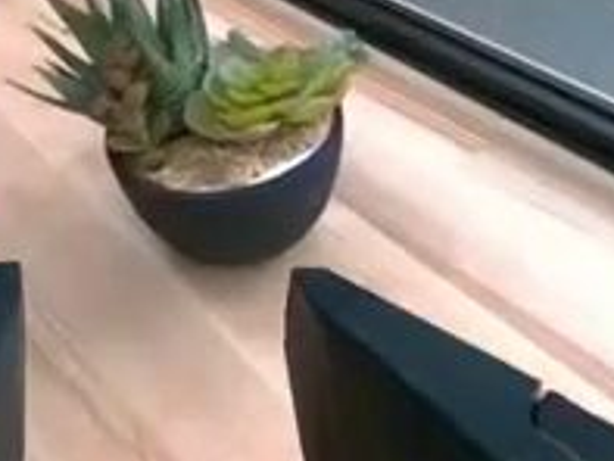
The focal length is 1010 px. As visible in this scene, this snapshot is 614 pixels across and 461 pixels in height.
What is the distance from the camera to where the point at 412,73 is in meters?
0.551

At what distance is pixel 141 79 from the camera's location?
408 millimetres

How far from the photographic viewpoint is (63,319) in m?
0.435

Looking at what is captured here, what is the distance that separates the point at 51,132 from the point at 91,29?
0.131 m

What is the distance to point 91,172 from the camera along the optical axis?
0.510 metres

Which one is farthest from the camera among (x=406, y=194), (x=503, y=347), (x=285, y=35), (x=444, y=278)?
(x=285, y=35)

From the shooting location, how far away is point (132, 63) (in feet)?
1.331

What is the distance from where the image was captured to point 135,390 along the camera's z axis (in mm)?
404

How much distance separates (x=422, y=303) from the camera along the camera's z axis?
430mm

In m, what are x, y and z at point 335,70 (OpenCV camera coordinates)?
(0.010, -0.066, 0.426)

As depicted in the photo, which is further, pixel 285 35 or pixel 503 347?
pixel 285 35

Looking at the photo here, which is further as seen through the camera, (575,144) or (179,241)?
(575,144)

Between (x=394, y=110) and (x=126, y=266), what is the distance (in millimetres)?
161

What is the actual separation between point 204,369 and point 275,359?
2.8 cm

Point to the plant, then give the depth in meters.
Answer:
(213, 113), 0.414 meters

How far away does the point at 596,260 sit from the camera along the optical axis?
442 millimetres

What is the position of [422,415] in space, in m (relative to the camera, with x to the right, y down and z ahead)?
(0.008, 0.013, 0.078)
